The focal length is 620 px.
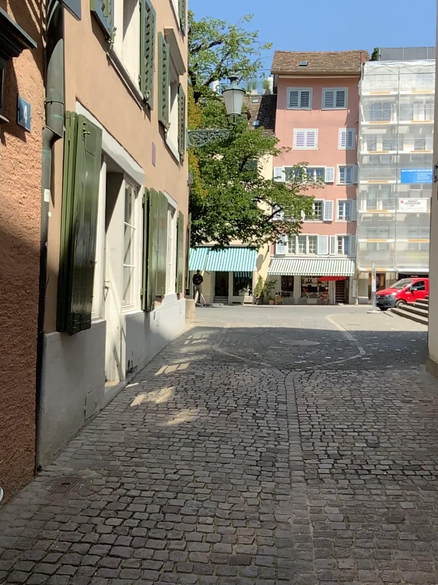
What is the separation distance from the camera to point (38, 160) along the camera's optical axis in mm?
3726

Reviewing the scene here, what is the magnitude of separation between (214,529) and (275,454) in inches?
49.3

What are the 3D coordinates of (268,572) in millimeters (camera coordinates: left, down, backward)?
(-225, 1256, -2780)

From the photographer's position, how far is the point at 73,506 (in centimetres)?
344

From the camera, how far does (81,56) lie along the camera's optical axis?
4983 mm

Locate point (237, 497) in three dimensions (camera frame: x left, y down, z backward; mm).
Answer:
(-108, 1193, -3610)

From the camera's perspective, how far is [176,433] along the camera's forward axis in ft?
15.8

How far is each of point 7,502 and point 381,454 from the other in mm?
2495

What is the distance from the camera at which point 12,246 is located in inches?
136

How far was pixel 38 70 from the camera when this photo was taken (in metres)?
3.69

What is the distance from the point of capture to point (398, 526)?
10.6 ft

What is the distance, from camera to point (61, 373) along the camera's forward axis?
4547 millimetres

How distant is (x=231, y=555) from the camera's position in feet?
9.62

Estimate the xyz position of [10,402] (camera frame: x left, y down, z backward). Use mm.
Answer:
(1171, 614, -3504)
